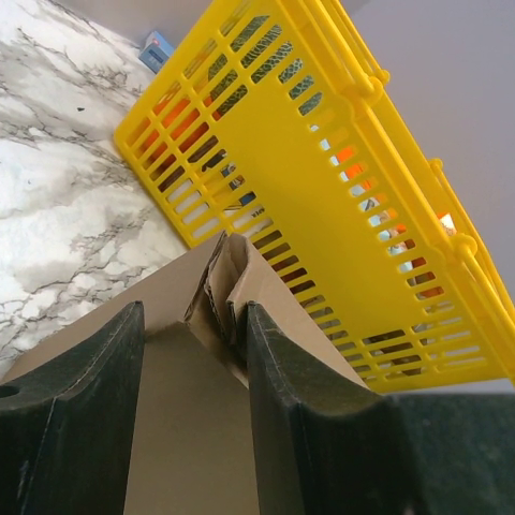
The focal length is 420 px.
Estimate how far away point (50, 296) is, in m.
0.315
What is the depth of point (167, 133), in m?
0.409
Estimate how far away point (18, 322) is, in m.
0.287
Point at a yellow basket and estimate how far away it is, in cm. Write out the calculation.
Position in the image: (266, 134)
Opposite edges: (195, 27), (442, 384)
Size in the image = √((442 − 195)² + (384 − 27)²) = 434 px
Physical size ≈ 39.4 cm
Depth = focal length × physical size / size in the image = 420 × 39.4 / 434 = 38.1 cm
